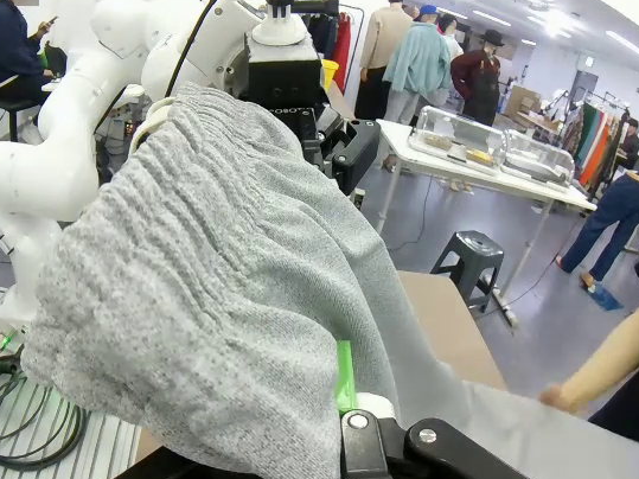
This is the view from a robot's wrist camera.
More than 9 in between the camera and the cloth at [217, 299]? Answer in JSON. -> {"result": false}
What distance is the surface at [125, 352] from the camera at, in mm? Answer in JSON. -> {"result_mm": 75}
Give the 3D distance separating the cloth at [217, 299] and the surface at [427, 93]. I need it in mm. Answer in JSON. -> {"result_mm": 3921}
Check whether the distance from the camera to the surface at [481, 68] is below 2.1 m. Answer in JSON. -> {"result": false}
